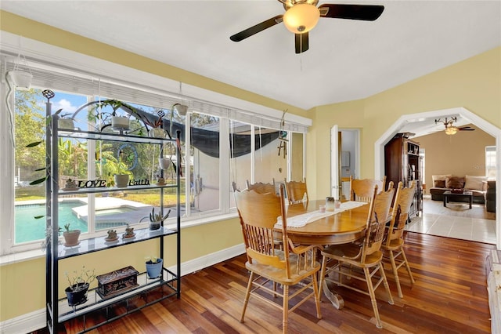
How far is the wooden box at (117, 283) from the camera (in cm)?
209.6
